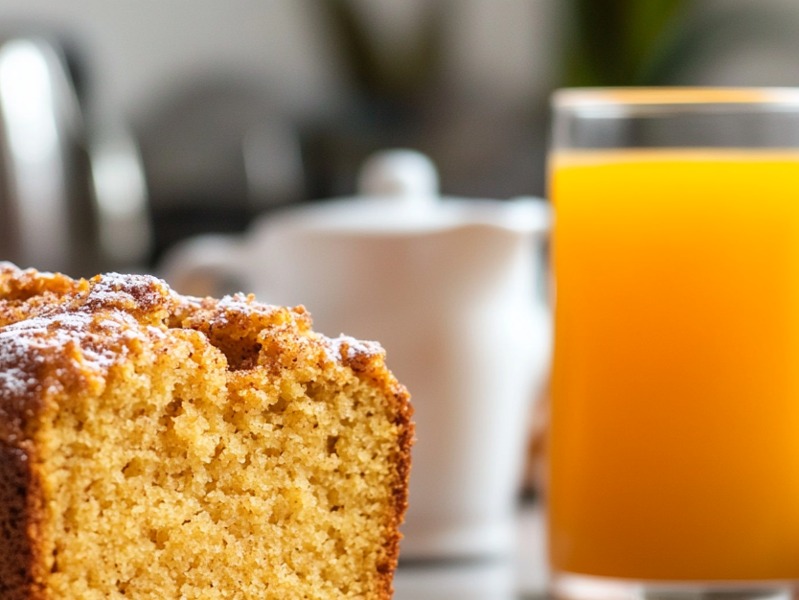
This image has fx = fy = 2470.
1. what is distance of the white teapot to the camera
approximately 783 millimeters
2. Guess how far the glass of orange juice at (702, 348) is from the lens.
approximately 704 millimeters
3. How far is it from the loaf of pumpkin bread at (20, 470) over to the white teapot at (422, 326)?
approximately 254 millimeters
